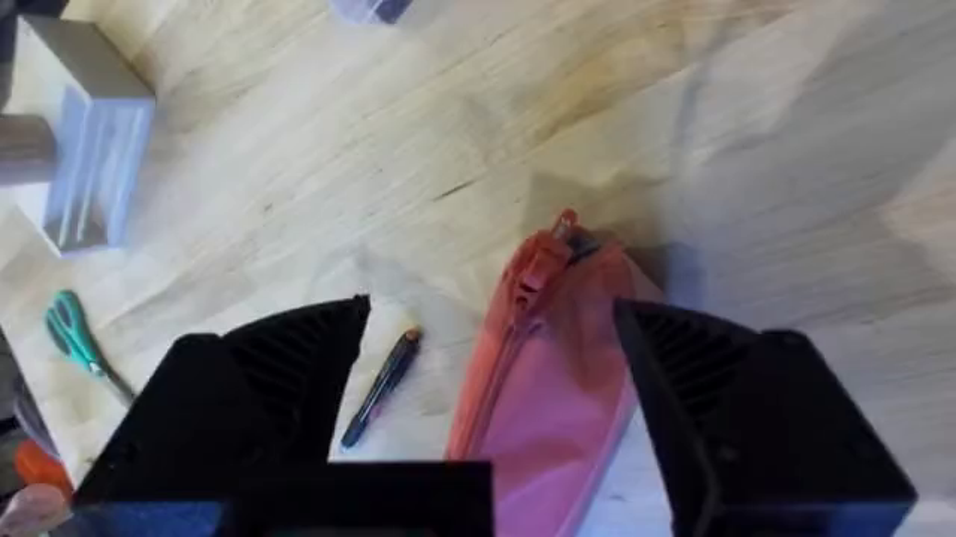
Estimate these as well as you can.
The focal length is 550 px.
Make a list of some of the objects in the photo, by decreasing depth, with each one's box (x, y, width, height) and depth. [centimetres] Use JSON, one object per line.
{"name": "teal scissors", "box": [45, 291, 89, 116], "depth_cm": 64.5}
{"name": "black pen", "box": [341, 328, 80, 121], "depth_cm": 37.8}
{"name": "pink zipper pouch", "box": [447, 210, 215, 327], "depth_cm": 25.9}

